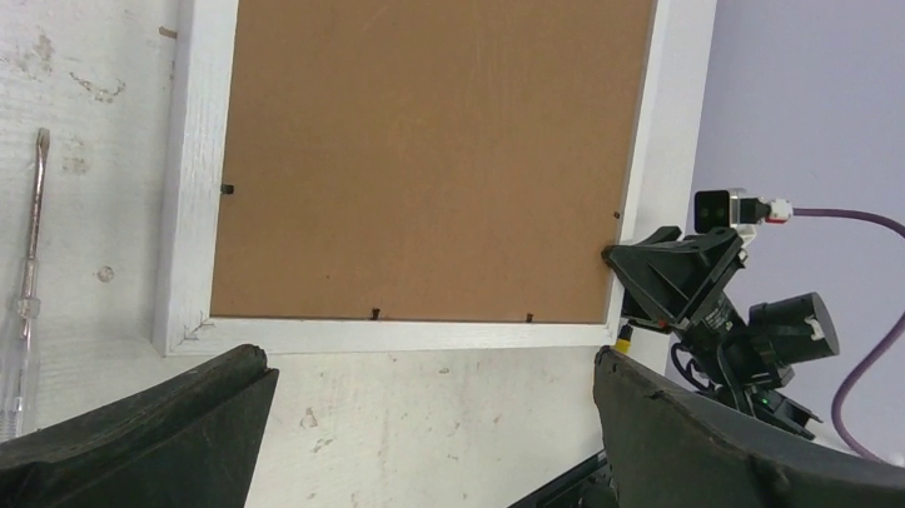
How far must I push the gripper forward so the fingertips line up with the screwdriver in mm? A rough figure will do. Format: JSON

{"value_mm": 27}

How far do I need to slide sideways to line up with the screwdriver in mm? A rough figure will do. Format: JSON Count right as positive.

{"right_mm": -169}

